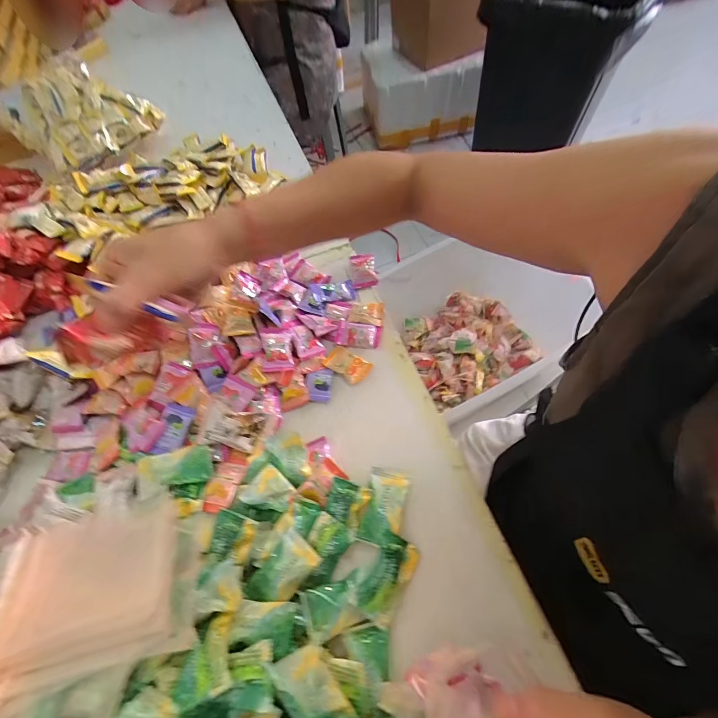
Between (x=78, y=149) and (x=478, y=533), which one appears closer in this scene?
(x=478, y=533)

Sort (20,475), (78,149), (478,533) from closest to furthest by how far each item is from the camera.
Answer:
1. (478,533)
2. (20,475)
3. (78,149)

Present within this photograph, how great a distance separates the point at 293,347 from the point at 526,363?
949 mm

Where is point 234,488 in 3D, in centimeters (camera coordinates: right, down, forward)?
(-12.3, 12.8, 34.6)

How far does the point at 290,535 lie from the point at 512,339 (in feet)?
3.437

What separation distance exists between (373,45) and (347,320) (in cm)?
209.4

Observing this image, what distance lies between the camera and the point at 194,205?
548mm

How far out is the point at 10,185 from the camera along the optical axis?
66.7 centimetres

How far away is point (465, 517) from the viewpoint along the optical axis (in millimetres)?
346

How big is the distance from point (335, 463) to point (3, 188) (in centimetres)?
83.3

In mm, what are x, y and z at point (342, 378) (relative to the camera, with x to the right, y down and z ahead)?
(-20, 23, 417)

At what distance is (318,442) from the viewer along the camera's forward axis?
1.247 feet

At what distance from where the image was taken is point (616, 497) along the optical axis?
0.424 m

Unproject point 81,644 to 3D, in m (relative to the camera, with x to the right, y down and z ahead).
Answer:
(-0.204, 0.210, 0.257)

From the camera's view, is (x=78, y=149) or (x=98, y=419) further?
(x=78, y=149)

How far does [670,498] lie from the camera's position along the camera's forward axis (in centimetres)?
39.7

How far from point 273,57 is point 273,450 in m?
1.398

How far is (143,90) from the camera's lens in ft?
3.242

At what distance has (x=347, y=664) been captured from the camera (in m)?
0.286

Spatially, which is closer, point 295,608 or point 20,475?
point 295,608

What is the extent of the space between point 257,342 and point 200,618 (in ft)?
0.862

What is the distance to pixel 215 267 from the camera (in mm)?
309

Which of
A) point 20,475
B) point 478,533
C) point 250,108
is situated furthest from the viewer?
point 250,108
